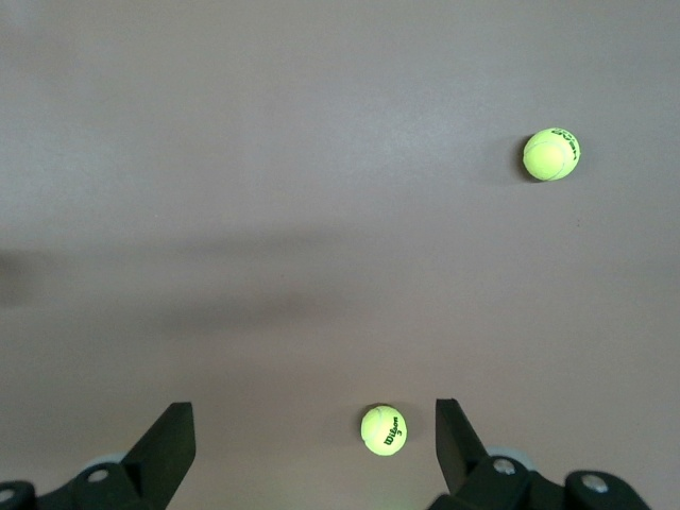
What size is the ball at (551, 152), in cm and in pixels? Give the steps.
Real size ≈ 6.4 cm
Edges: (551, 129), (551, 180)
Size in pixels = 180 − 129 = 51 px
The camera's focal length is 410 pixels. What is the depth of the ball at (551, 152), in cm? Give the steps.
Distance from the camera = focal length × real size / size in pixels = 410 × 6.4 / 51 = 51.5 cm
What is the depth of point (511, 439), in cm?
65.7
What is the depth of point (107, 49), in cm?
54.7
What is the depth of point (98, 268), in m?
0.607
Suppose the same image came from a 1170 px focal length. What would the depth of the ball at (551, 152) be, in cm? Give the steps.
Distance from the camera = focal length × real size / size in pixels = 1170 × 6.4 / 51 = 146.8 cm
